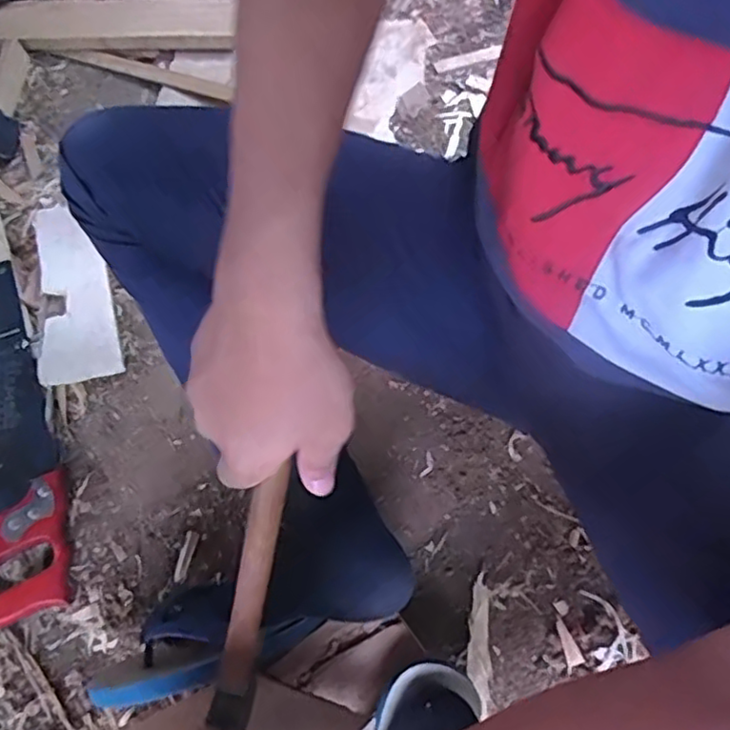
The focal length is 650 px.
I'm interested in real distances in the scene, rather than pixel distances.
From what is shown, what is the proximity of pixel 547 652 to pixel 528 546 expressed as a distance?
90 millimetres

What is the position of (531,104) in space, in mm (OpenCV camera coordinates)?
(70, -111, 276)

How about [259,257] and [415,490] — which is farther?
[415,490]

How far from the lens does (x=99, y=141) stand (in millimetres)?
482

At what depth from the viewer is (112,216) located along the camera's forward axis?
18.66 inches

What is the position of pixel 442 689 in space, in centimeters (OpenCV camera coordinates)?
(5.8, 24.2, 48.9)

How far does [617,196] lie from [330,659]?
43.8 centimetres

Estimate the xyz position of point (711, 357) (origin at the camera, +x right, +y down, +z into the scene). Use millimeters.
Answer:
(150, -3, 286)

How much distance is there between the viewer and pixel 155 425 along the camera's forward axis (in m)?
0.701

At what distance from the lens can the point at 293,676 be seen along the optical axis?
0.550m

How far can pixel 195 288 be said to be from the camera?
523mm

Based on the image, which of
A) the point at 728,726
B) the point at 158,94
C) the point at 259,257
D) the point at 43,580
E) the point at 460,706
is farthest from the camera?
the point at 158,94

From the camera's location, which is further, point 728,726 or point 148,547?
point 148,547

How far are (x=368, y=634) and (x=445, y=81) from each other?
704mm

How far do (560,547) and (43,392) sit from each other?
56.0cm

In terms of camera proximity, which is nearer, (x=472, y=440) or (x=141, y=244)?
(x=141, y=244)

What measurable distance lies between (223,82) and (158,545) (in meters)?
0.633

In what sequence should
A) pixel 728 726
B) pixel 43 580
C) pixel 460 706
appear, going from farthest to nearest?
pixel 43 580 > pixel 460 706 > pixel 728 726

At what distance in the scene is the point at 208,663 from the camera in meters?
0.520

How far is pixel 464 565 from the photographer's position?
0.610 meters

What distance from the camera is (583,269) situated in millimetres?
307

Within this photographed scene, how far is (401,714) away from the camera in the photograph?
1.576ft

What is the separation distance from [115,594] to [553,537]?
423 mm
